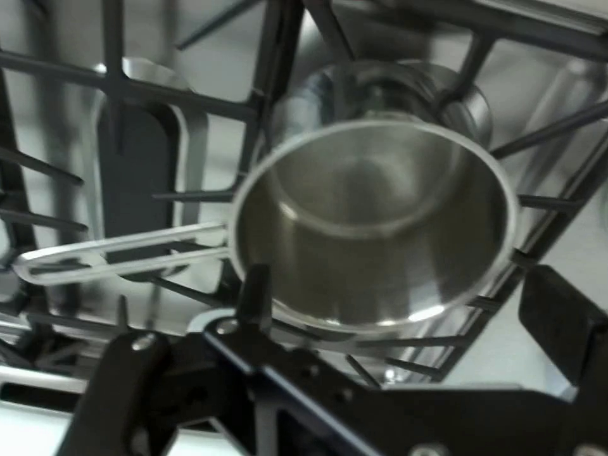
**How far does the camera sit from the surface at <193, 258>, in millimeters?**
Estimated at 437mm.

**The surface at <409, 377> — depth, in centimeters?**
Roughly 61.2cm.

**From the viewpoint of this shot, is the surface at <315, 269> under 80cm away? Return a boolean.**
True

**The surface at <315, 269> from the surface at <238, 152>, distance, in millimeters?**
My estimate is 130mm.

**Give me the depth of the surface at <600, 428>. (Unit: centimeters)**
I'd estimate 7.4cm.

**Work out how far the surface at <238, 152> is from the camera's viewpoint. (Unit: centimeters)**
41.2cm.

